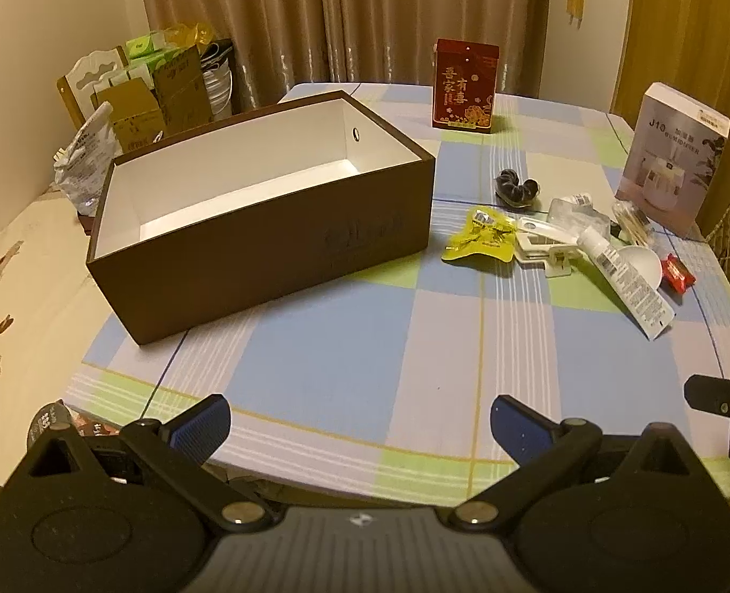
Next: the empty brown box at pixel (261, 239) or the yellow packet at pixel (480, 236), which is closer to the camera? It's the empty brown box.
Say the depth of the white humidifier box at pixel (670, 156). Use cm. 40.9 cm from the camera.
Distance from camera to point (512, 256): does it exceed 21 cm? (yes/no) yes
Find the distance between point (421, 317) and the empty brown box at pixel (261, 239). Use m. Approximately 0.169 m.
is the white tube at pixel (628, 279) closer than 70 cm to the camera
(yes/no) yes
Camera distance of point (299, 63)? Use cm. Point (299, 63) sits about 156.8 cm away.
